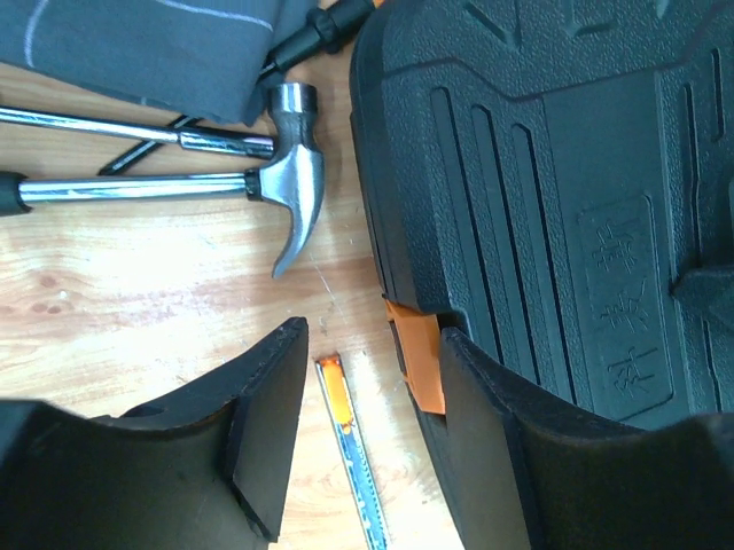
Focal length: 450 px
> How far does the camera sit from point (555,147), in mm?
139 mm
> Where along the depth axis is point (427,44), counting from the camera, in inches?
5.0 in
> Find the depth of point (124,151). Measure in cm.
17.0 cm
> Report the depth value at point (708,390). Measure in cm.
16.7 cm
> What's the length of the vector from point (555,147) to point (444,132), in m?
0.037 m
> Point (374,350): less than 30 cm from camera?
Yes
